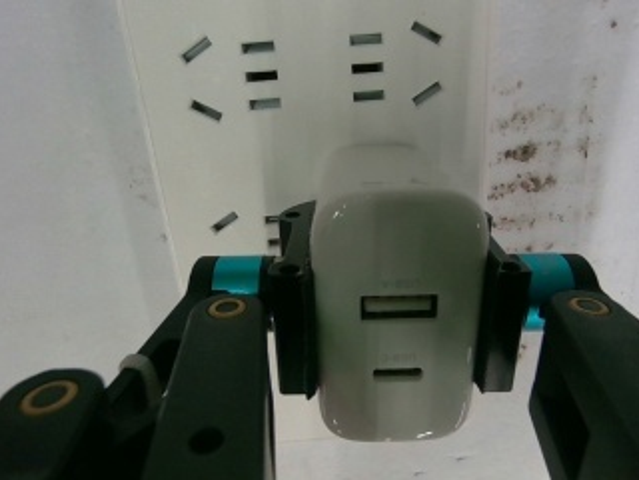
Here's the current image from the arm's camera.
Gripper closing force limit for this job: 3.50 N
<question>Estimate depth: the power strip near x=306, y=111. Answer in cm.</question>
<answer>approximately 10.6 cm</answer>
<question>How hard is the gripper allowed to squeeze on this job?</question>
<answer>The gripper's closing force is limited to 3.50 N.</answer>
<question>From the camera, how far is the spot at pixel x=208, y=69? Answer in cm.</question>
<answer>approximately 10.3 cm</answer>
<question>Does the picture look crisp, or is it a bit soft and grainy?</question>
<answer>A bit soft and grainy</answer>
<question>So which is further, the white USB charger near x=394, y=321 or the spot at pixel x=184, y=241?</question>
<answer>the spot at pixel x=184, y=241</answer>
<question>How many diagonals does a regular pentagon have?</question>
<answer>Five</answer>
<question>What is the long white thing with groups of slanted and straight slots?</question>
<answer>A power strip</answer>
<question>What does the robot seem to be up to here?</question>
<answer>Plugging in or unplugging a charger</answer>
